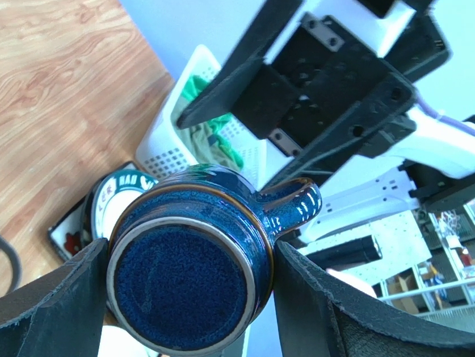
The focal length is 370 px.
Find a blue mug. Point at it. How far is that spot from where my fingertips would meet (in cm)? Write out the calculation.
Where the fingertips would meet: pixel (192, 251), depth ≈ 14.9 cm
Blue mug: pixel (197, 231), depth ≈ 11.3 cm
Forward = object depth − fingertip depth = 11.3 − 14.9 = -3.6 cm
Right of the fingertips ≈ 0.2 cm
Down from the fingertips ≈ -1.1 cm
Straight-line distance = √(forward² + right² + down²) = √((-3.6)² + 0.2² + (-1.1)²) = 3.8 cm
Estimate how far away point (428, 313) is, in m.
3.95
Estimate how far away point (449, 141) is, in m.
0.44
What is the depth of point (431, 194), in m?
0.54
